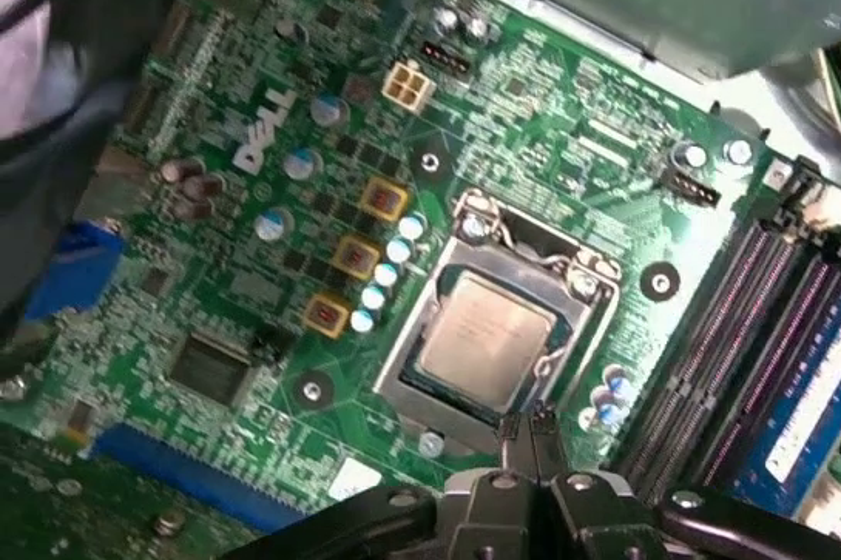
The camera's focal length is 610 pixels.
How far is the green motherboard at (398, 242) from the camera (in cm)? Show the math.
Real size ~ 16.0 cm
Edges: (265, 493), (521, 14)
Apparent size = sqrt((521 - 265)**2 + (493 - 14)**2) = 543 px
Distance = focal length * real size / apparent size = 610 * 16.0 / 543 = 18.0 cm
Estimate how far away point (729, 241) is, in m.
0.179
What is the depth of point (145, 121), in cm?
17.4
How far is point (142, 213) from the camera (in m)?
0.175
